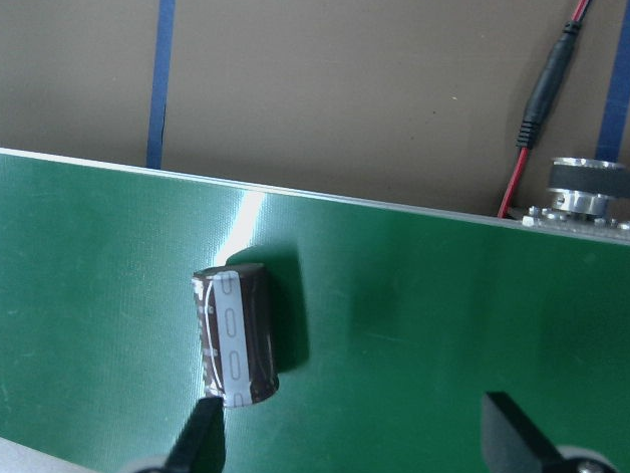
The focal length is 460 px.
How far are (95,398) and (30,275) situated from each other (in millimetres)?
69

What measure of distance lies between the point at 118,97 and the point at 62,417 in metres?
0.18

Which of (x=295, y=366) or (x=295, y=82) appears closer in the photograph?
(x=295, y=366)

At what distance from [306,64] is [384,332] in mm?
150

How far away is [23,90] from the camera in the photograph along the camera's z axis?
12.06 inches

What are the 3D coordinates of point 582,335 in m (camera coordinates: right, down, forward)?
(0.099, 0.037, 0.170)

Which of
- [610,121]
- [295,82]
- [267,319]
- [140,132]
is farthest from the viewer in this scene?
[140,132]

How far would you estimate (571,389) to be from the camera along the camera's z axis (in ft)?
0.57

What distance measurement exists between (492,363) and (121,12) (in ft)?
0.92

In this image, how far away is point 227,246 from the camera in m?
0.21

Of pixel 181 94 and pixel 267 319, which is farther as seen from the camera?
pixel 181 94

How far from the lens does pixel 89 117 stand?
29.4cm

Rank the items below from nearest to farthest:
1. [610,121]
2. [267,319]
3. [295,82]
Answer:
1. [267,319]
2. [610,121]
3. [295,82]

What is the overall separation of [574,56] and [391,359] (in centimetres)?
16.5

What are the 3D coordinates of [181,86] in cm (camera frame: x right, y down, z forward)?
(-7.9, -8.8, 27.4)

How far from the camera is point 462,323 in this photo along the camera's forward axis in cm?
18.2

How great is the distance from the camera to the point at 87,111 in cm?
29.4

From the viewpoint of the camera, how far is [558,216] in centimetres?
17.4

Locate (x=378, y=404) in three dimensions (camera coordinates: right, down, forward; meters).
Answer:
(0.027, 0.070, 0.194)

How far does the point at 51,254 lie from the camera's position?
229 mm

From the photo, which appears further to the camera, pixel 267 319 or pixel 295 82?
pixel 295 82

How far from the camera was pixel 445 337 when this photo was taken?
184 mm

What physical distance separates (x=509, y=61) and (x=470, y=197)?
0.07 meters
